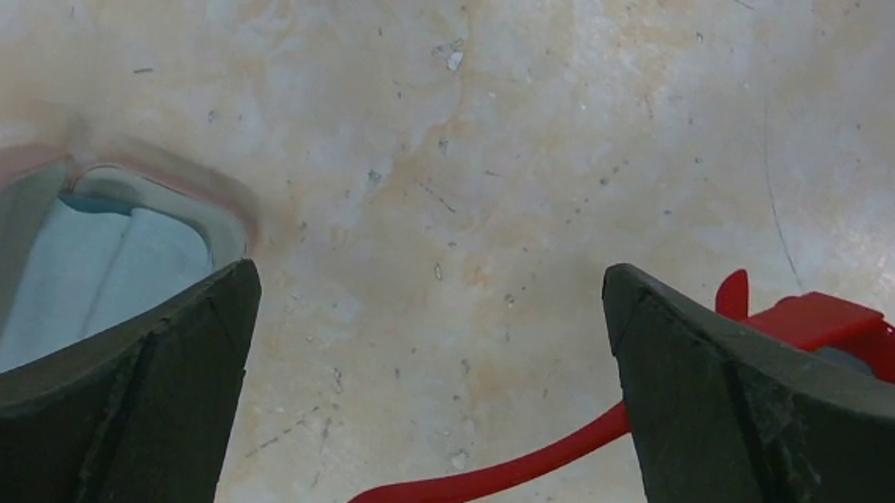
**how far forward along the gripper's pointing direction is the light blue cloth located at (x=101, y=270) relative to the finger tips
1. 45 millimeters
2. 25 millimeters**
1. 45 millimeters

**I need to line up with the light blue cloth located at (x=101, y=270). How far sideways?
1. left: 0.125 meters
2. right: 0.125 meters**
1. left: 0.125 meters

